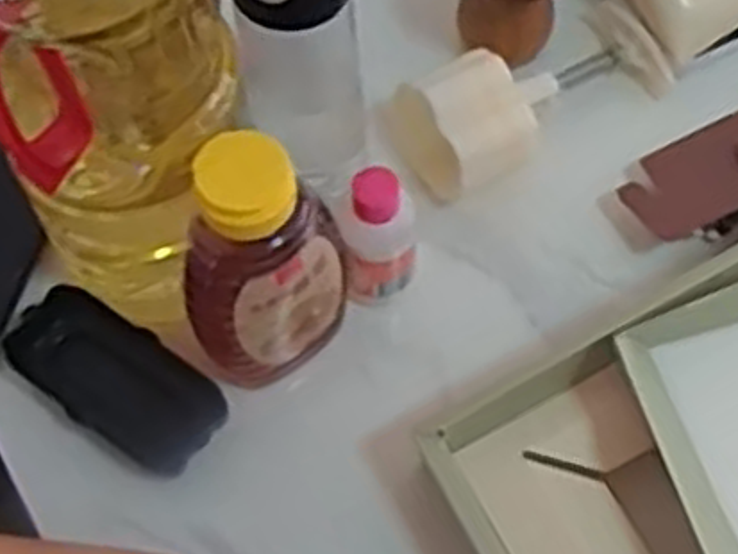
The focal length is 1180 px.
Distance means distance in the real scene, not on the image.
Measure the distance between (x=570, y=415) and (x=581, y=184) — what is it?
0.154 m

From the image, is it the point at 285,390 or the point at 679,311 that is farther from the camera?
the point at 285,390

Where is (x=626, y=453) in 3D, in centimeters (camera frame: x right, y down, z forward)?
(11.7, 8.0, 53.3)

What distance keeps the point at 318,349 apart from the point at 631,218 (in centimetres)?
17.8

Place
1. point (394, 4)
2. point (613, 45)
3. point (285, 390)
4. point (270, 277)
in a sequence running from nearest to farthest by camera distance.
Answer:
1. point (270, 277)
2. point (285, 390)
3. point (613, 45)
4. point (394, 4)

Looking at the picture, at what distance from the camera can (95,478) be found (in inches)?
22.56

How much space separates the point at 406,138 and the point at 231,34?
13.0 centimetres

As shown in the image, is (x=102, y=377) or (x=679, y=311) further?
(x=102, y=377)

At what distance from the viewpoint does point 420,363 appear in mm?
599

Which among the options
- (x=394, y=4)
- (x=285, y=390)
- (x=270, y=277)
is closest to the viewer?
(x=270, y=277)

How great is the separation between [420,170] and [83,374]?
20.6cm

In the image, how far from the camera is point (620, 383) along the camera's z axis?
54.2 centimetres

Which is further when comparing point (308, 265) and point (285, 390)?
point (285, 390)

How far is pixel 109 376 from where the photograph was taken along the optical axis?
611 mm

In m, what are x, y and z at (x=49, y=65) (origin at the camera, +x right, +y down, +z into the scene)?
(-0.126, -0.083, 0.471)

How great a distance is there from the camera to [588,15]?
68.8cm

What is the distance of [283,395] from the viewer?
0.586m

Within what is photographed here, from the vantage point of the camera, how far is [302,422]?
0.579m

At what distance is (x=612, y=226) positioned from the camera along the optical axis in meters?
0.623

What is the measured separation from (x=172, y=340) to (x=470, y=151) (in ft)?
0.586

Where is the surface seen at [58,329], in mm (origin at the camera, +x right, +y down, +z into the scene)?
(-157, 27, 600)

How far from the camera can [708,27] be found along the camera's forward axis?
64.6cm

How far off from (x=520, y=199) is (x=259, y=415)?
7.29 inches
